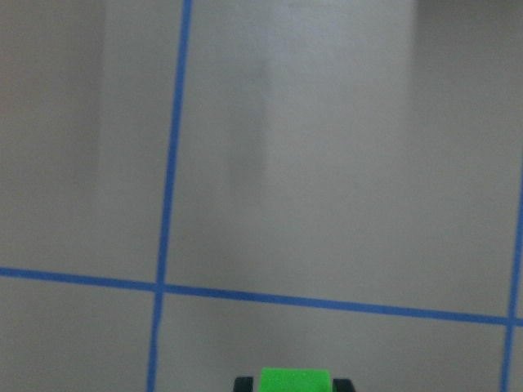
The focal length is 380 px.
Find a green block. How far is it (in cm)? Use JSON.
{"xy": [276, 380], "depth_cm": 17.0}
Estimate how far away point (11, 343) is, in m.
0.418
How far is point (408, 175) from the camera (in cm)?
42.7
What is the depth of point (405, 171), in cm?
42.6
